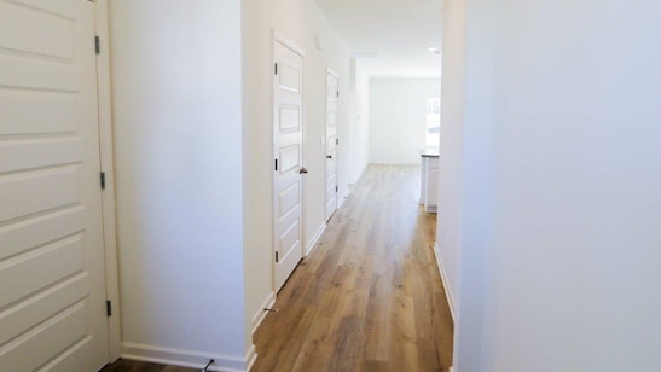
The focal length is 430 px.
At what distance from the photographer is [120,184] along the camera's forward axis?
2.46 meters

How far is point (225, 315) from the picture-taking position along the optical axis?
2.45 m

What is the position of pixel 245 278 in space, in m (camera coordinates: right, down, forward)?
(-0.48, 0.52, 2.47)

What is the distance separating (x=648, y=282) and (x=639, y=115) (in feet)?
1.06

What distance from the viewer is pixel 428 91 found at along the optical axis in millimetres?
12401

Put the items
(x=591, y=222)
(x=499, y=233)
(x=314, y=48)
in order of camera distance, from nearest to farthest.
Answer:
1. (x=591, y=222)
2. (x=499, y=233)
3. (x=314, y=48)

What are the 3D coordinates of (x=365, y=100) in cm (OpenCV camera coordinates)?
(93, -225, 1132)

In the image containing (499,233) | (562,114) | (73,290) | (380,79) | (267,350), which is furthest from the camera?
(380,79)

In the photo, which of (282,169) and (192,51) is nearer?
(192,51)

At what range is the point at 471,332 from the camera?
6.98 feet

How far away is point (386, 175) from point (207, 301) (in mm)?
8404

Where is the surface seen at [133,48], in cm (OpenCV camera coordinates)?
(-106, -74, 236)

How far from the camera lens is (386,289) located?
3.66 metres

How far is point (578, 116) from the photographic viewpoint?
111 cm

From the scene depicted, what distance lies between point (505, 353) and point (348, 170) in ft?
22.1

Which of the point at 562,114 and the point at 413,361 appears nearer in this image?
the point at 562,114

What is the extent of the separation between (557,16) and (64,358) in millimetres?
2610

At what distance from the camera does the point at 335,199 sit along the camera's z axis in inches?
255

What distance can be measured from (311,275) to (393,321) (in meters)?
1.09

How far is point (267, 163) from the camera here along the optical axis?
3.09 metres

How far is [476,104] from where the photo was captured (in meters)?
1.99

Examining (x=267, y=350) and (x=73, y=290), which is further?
(x=267, y=350)

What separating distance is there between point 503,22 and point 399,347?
6.45ft
